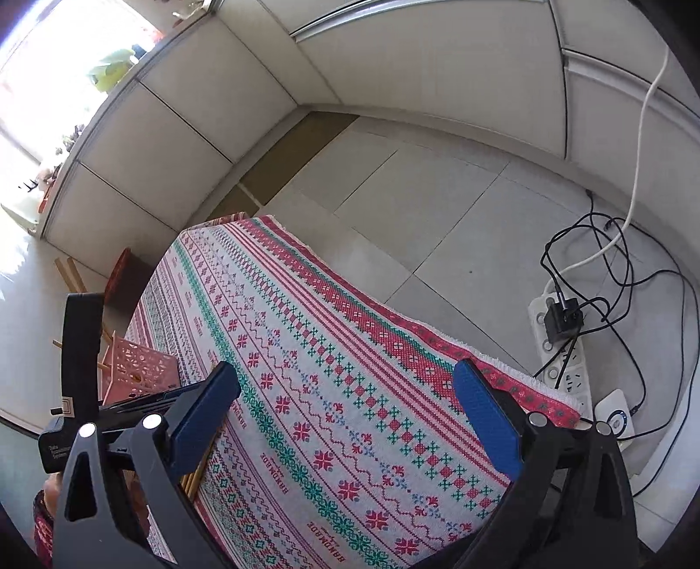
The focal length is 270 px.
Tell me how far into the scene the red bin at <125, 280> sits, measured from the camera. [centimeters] The red bin at <125, 280> sits 75.4cm from the camera.
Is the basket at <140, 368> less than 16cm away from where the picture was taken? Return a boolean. False
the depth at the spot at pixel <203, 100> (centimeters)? The spot at pixel <203, 100> sits 77.9cm from the camera.
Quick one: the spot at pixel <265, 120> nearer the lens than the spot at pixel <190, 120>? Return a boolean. False
